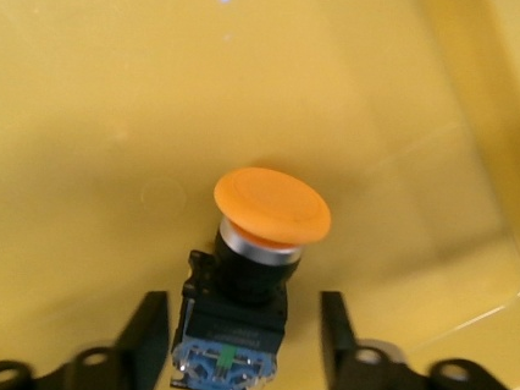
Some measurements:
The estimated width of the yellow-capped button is 38 mm.
